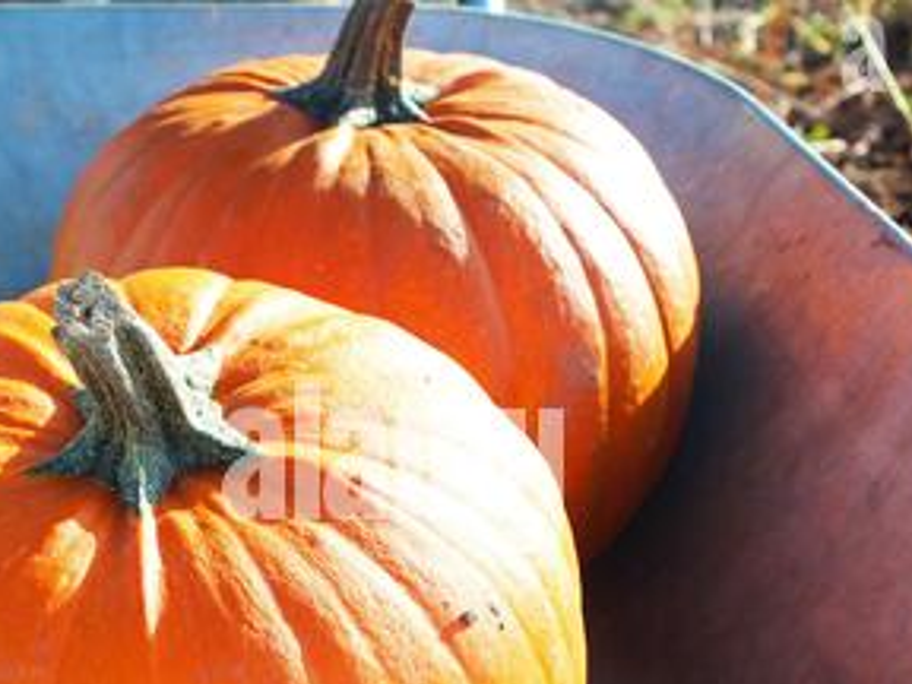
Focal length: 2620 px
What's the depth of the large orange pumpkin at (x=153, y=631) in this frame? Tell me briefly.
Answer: Depth: 87 cm.
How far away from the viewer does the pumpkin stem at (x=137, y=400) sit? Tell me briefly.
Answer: Approximately 89 cm.
